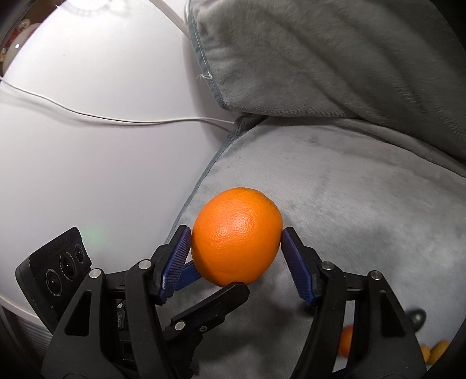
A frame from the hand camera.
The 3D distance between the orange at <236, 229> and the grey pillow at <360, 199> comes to 13.1 centimetres.
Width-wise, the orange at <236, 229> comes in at 5.8 centimetres.
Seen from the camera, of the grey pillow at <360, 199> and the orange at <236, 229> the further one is the grey pillow.
